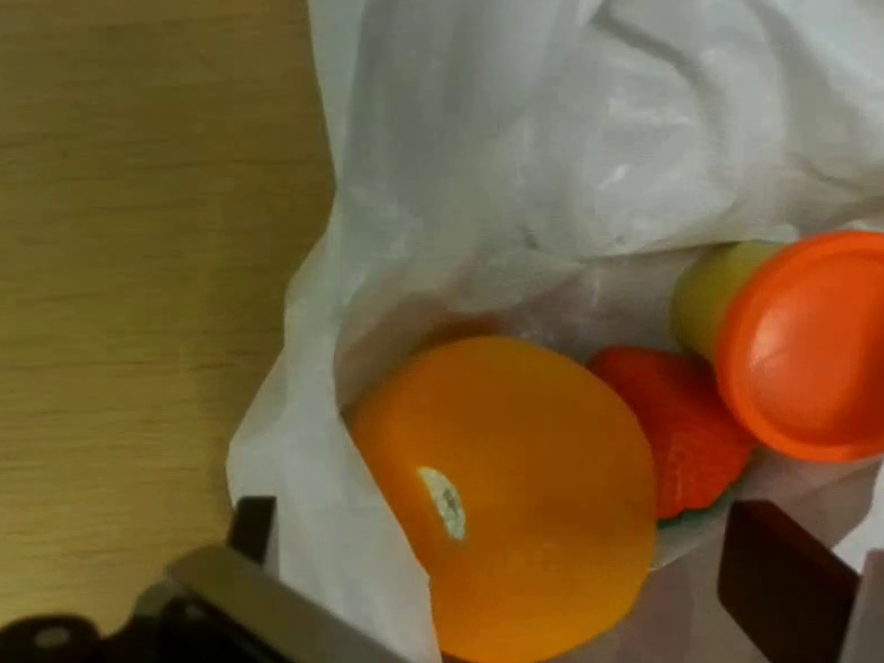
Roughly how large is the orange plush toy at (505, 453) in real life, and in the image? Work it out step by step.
Real span ≈ 7.6 cm
Opposite edges: (459, 340), (584, 643)
Span in pixels = √((584 − 459)² + (643 − 340)²) = 328 px
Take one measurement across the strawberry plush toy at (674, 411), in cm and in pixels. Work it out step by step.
Real span ≈ 4.2 cm
Opposite edges: (646, 349), (715, 500)
Span in pixels = √((715 − 646)² + (500 − 349)²) = 166 px
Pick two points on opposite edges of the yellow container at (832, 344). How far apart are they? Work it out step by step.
Real span ≈ 4.8 cm
Opposite edges: (743, 429), (867, 232)
Span in pixels = √((867 − 743)² + (429 − 232)²) = 233 px
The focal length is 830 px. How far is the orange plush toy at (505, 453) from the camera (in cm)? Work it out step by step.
Depth = focal length × real span / span in pixels = 830 × 7.6 / 328 = 19.2 cm
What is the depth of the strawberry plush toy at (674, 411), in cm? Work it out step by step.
Depth = focal length × real span / span in pixels = 830 × 4.2 / 166 = 21.0 cm
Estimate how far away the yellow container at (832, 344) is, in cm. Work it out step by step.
Depth = focal length × real span / span in pixels = 830 × 4.8 / 233 = 17.1 cm
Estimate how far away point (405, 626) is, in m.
0.188
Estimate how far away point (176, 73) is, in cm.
22.1
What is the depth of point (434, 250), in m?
0.201
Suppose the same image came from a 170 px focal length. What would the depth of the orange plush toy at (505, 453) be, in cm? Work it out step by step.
Depth = focal length × real span / span in pixels = 170 × 7.6 / 328 = 3.9 cm
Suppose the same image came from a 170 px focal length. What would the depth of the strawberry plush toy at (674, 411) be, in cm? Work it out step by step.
Depth = focal length × real span / span in pixels = 170 × 4.2 / 166 = 4.3 cm
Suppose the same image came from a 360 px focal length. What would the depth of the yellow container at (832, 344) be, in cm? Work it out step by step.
Depth = focal length × real span / span in pixels = 360 × 4.8 / 233 = 7.4 cm
